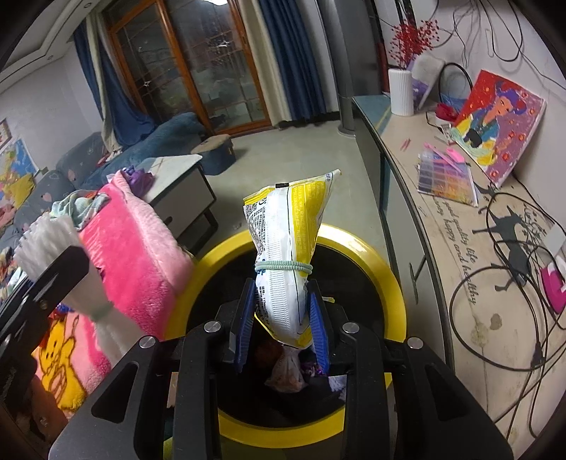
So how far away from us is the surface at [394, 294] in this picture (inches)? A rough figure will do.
7in
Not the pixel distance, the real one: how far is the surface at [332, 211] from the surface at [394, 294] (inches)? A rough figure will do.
35in
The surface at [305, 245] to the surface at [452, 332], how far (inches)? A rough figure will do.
10in
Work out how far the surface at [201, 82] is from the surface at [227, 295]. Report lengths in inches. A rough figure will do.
100in
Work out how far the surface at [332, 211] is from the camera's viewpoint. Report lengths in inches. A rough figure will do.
41in
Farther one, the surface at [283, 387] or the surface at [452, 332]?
the surface at [283, 387]
